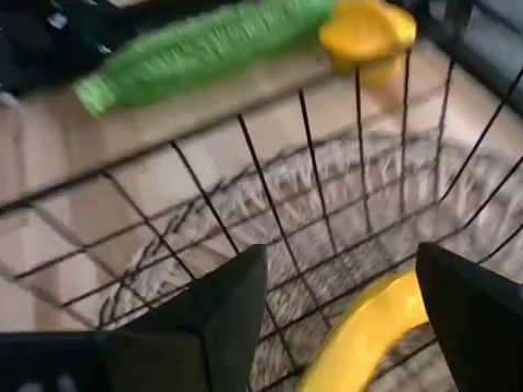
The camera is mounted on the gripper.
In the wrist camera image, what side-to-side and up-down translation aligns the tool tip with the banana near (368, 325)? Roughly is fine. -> Right 2 centimetres, down 6 centimetres.
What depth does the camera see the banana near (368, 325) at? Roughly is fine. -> 17 centimetres.
